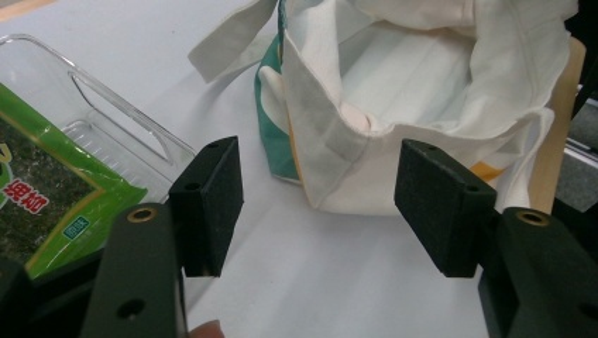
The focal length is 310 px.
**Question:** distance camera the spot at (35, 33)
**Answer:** Around 30.4 cm

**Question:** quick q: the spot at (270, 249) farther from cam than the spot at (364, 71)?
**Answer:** No

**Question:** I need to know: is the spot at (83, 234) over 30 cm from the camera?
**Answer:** No

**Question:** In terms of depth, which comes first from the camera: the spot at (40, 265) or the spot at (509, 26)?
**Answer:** The spot at (40, 265)

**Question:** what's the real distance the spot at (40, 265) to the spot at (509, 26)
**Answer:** Around 41.9 cm

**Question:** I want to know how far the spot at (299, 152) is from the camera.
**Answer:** Around 17.8 cm

